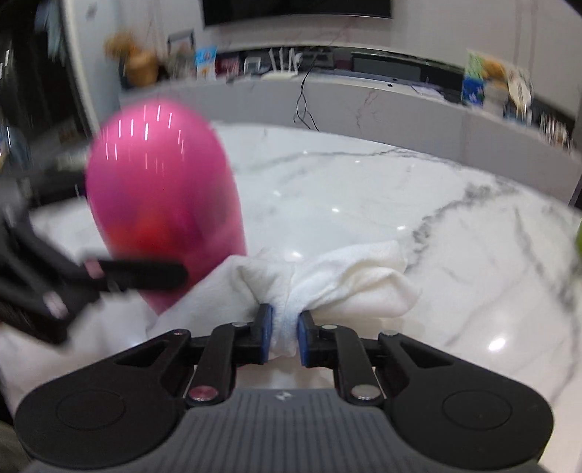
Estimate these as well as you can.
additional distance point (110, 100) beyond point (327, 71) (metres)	0.6
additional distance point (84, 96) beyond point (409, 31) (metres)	0.7
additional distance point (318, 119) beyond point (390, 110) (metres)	0.2
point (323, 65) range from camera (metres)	1.4
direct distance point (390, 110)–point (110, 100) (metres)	2.4
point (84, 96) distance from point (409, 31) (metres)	2.6
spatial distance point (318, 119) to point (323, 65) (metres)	0.4
